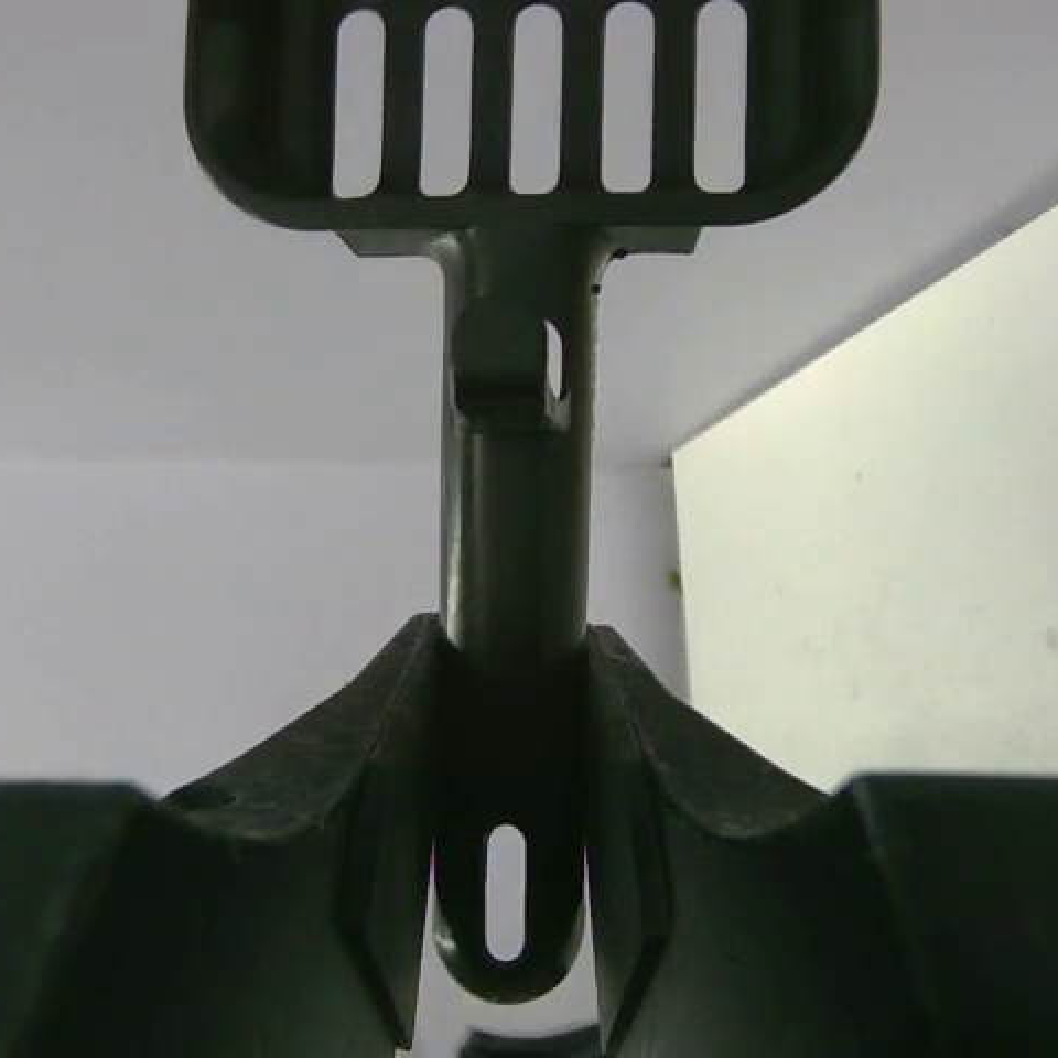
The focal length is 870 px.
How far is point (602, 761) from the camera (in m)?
0.101
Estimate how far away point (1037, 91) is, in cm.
43.2
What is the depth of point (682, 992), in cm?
6.5
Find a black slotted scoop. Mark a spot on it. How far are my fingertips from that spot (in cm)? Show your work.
Where the fingertips would meet: at (513, 635), depth ~ 14.9 cm
Black slotted scoop: at (523, 258), depth ~ 12.4 cm
Forward = object depth - fingertip depth = 12.4 - 14.9 = -2.5 cm
Right of the fingertips ~ 0.2 cm
Down from the fingertips ~ -5.7 cm
Distance = sqrt(forward**2 + right**2 + down**2) = sqrt((-2.5)**2 + 0.2**2 + (-5.7)**2) = 6.2 cm
